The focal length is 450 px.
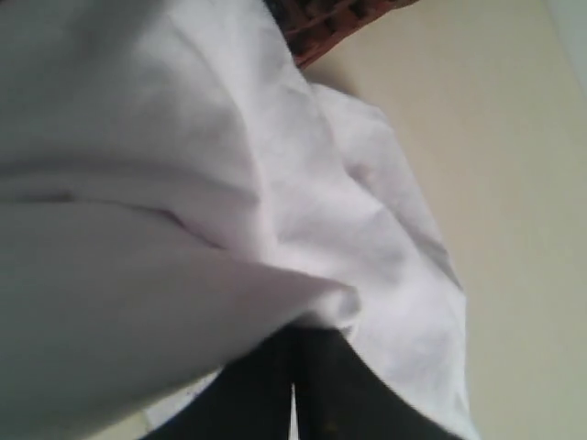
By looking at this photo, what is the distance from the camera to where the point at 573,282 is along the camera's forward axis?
1.080ft

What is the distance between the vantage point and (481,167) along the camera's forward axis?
298mm

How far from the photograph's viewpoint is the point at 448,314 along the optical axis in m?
0.26

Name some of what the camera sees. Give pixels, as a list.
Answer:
- T-shirt (183,183)

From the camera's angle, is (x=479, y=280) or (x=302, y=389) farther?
(x=479, y=280)

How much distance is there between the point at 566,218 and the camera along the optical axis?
0.34 m

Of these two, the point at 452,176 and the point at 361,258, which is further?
the point at 452,176

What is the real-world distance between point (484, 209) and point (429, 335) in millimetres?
95

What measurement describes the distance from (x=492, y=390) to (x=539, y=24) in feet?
0.90

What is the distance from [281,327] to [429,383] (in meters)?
0.18

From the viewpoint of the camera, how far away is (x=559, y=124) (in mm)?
350

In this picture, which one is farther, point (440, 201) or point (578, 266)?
point (578, 266)

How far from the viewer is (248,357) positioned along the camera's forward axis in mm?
84

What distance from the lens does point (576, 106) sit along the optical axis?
36.5 centimetres

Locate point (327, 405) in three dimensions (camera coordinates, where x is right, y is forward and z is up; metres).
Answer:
(0.005, 0.069, -0.031)

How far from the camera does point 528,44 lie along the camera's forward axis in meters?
0.34

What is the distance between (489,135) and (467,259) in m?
0.09

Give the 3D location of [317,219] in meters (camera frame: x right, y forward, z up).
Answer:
(0.013, 0.223, -0.009)
